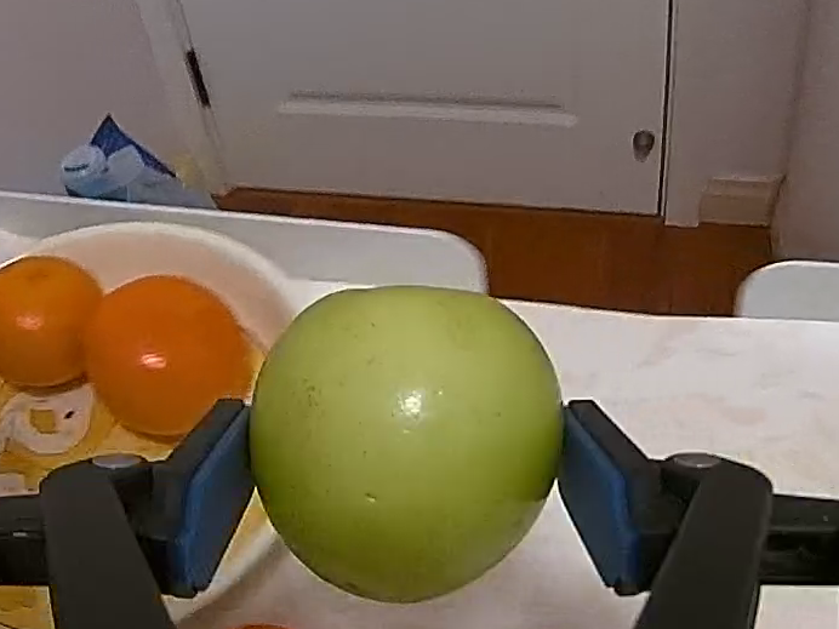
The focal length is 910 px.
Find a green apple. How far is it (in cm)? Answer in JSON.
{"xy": [403, 409], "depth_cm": 11.7}
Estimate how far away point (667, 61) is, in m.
1.26
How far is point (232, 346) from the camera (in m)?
0.33
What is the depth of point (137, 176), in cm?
102.2
